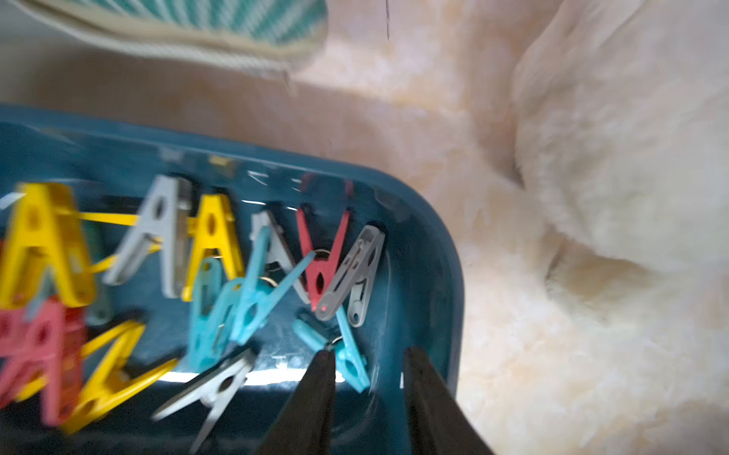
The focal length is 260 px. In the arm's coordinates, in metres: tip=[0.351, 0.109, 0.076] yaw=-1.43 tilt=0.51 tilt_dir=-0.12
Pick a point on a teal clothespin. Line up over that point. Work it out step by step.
Teal clothespin: pixel (350, 355)
Going straight down, the gripper lands at: (353, 316)
Offset right in the image ≈ -0.002 m
Offset up in the image ≈ -0.021 m
Image right, in the arm's axes = (cos(yaw), sin(yaw)) = (cos(-1.43), sin(-1.43)) = (0.140, -0.990)
Image up, in the arm's axes = (-sin(yaw), cos(yaw)) = (0.990, 0.140)
Move = offset right * image right + offset up * image up = -0.002 * (0.140, -0.990) + (-0.021) * (0.990, 0.140) = (-0.021, -0.001) m
New position = tip + move = (0.351, 0.109) + (-0.021, -0.001) = (0.330, 0.108) m
Length of the move = sqrt((-0.021)^2 + (-0.001)^2) = 0.021 m
Lined up before the move (within 0.02 m)? 0.021 >= 0.02, so no
